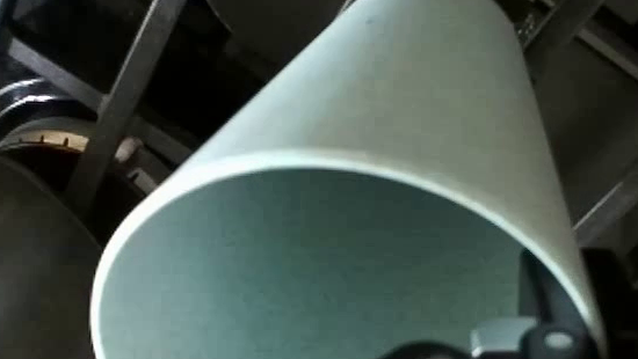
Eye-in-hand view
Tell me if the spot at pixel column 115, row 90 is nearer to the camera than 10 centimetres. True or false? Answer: false
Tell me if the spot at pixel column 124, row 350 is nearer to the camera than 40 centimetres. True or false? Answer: true
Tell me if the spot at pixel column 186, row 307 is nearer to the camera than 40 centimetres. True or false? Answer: true
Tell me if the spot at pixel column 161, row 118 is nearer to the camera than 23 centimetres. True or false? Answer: false
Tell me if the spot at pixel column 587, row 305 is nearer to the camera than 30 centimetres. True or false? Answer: true
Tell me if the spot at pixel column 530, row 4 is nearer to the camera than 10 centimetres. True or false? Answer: false
